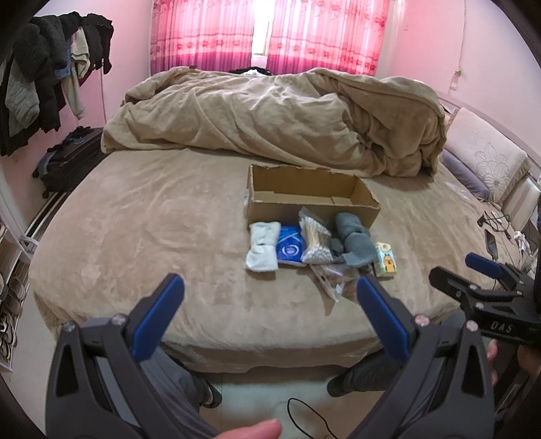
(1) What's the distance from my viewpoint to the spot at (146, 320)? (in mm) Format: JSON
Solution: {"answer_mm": 69}
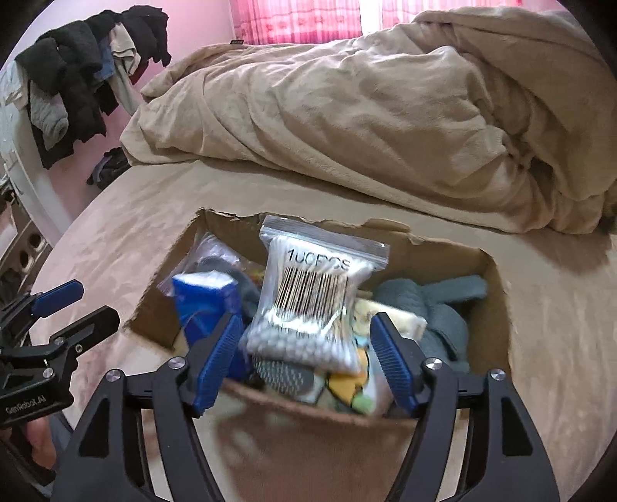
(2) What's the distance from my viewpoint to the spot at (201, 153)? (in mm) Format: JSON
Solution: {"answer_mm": 403}
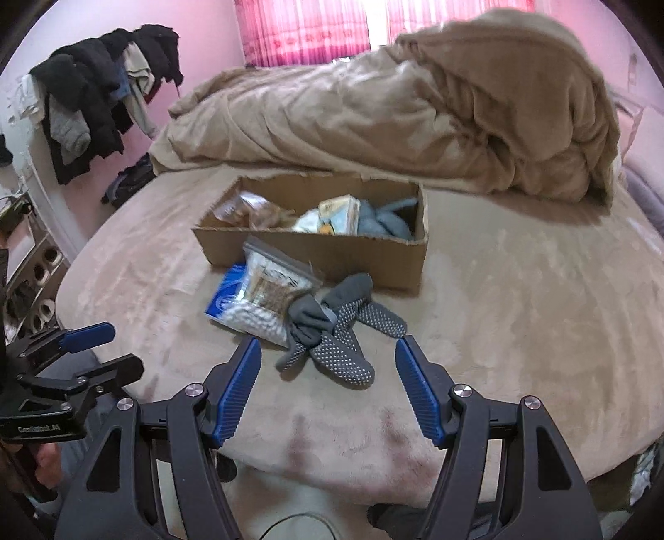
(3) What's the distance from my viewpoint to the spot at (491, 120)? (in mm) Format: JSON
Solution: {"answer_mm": 317}
